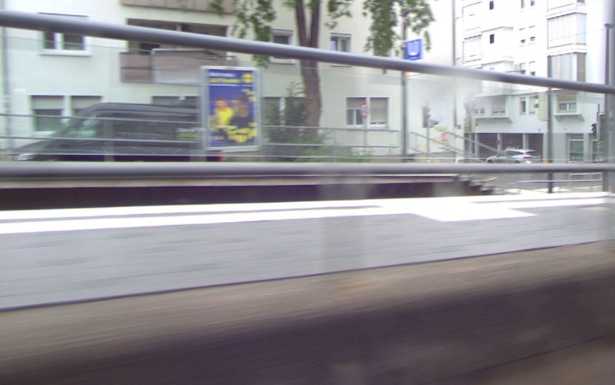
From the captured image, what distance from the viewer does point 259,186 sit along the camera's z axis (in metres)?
11.5

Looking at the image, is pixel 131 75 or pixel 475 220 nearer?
pixel 475 220

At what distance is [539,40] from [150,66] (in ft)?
103

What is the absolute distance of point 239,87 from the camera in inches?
487

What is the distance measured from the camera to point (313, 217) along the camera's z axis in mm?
3535

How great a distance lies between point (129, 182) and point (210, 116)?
299 centimetres

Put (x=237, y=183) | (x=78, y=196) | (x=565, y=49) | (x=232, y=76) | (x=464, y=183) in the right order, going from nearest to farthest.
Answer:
(x=78, y=196) < (x=237, y=183) < (x=232, y=76) < (x=464, y=183) < (x=565, y=49)

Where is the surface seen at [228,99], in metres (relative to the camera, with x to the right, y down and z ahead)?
(-1.84, -2.10, 12.24)

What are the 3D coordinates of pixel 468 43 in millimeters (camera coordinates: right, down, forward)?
(14257, -12613, 44614)

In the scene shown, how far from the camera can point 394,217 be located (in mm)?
3524

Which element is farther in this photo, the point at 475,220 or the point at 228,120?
the point at 228,120

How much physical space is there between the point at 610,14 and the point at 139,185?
906 centimetres

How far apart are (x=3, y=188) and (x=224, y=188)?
3.90 meters

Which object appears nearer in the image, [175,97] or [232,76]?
[232,76]

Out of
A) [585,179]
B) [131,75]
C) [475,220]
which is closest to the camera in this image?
[475,220]

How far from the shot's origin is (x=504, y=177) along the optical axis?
1429cm

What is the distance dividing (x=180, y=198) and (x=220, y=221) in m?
7.68

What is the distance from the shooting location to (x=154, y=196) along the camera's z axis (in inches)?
414

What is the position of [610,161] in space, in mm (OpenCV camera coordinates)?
(1735, -171, 2880)

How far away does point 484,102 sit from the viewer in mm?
44410

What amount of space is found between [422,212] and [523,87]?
4130 cm

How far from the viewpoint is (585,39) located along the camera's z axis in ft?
116

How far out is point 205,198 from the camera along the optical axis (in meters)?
11.0
